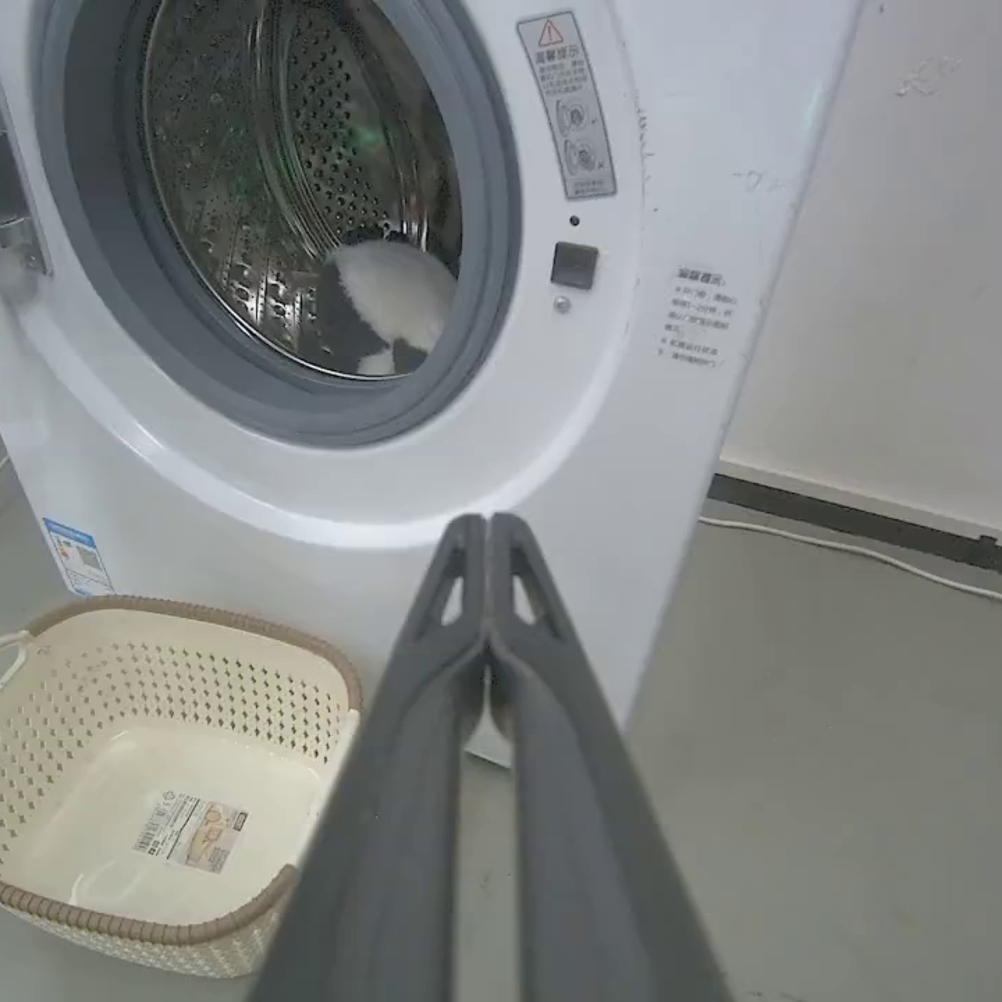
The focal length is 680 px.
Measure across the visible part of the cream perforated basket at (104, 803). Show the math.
Real size: about 25.6 cm
Edges: (53, 931), (185, 604)
Apparent size = sqrt((185 - 53)^2 + (931 - 604)^2) = 353 px
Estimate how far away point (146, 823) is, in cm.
58.6
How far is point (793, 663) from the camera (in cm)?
77.6
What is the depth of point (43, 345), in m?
0.539
